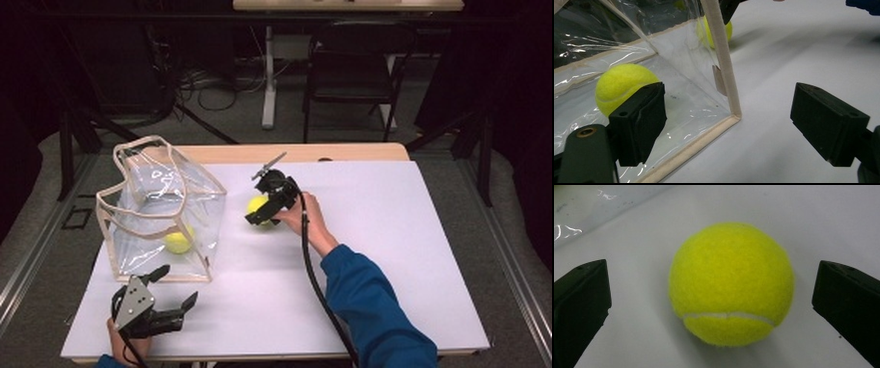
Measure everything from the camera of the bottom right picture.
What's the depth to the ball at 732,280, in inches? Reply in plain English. Relative to the camera, the ball at 732,280 sits at a depth of 3.4 inches.
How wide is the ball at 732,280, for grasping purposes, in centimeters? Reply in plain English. From the image, the width of the ball at 732,280 is estimated at 6.1 centimeters.
